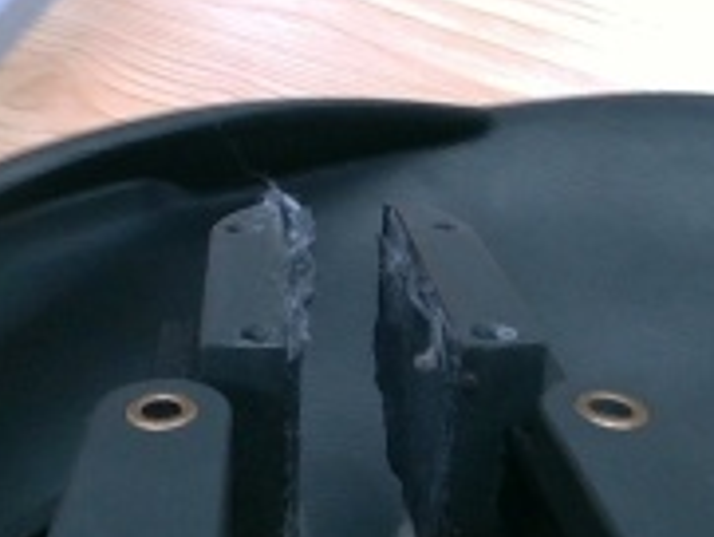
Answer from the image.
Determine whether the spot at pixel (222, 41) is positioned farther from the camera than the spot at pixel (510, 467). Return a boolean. true
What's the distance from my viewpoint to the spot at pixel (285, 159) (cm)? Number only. 17.1
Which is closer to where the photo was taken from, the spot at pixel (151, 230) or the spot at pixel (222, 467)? spot at pixel (222, 467)
